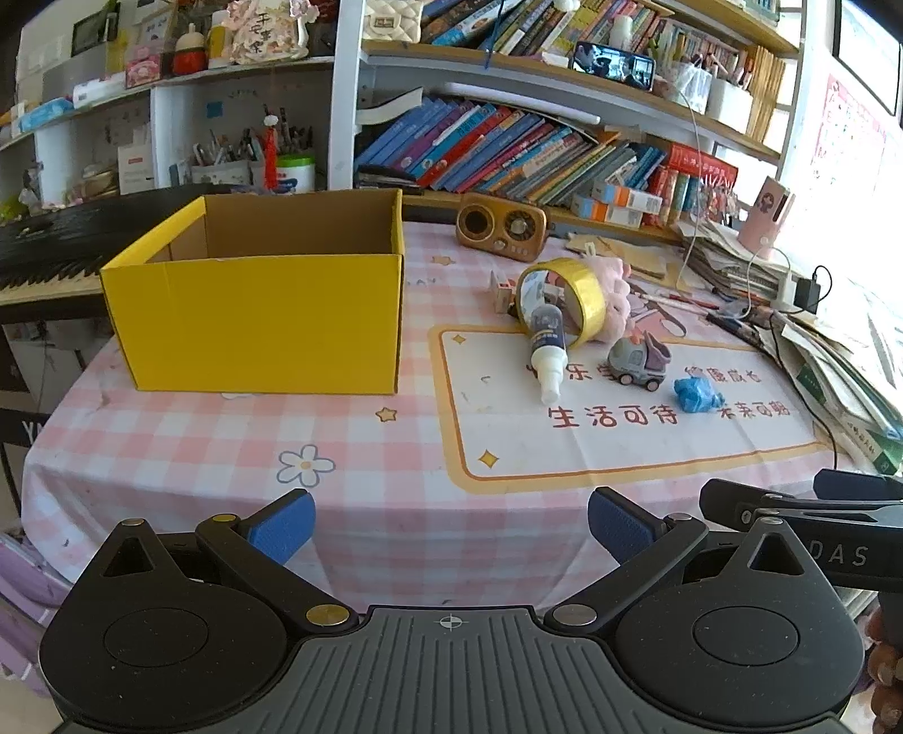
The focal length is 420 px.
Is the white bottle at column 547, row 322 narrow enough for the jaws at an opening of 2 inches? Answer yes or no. Yes.
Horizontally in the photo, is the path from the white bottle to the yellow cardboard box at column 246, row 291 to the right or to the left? Left.
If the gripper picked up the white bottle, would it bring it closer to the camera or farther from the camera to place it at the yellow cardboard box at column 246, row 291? Closer.
